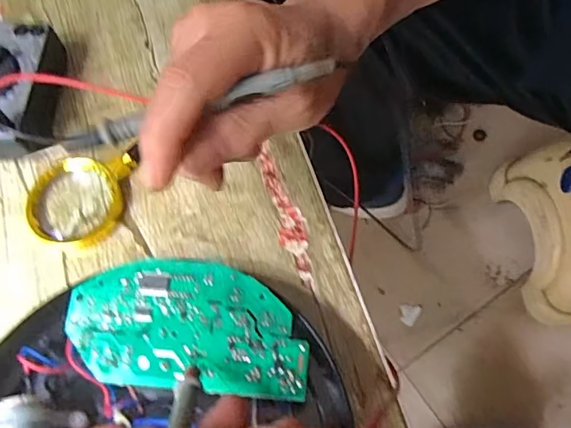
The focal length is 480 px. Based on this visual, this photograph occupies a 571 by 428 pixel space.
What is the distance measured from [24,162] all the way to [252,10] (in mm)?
249

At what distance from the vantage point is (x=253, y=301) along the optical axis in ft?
0.955

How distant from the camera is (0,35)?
0.382 metres

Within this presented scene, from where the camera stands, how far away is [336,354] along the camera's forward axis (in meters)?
0.318

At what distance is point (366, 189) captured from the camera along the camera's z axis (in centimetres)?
74.8

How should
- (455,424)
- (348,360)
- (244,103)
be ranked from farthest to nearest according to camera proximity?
(455,424) > (348,360) > (244,103)

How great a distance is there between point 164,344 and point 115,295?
0.144 ft

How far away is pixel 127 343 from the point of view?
0.951 ft

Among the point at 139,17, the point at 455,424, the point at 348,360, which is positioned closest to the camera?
the point at 348,360

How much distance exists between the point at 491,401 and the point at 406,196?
346 mm

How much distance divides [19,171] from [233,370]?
0.235m

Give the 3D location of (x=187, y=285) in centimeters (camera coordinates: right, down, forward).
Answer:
(-6.0, 4.4, 29.6)

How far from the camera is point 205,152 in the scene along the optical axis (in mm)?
220

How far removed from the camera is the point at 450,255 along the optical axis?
83.5 cm

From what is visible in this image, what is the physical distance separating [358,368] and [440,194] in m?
0.623

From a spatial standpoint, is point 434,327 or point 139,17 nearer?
point 139,17

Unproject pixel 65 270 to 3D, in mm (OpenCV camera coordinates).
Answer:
(-157, 40, 346)

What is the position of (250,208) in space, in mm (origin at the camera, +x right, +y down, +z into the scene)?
(-26, -4, 355)

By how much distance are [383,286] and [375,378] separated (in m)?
0.516

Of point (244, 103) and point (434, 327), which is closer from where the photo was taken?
point (244, 103)

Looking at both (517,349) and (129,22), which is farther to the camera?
(517,349)

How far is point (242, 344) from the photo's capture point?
28.5cm

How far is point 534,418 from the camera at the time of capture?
2.373 ft
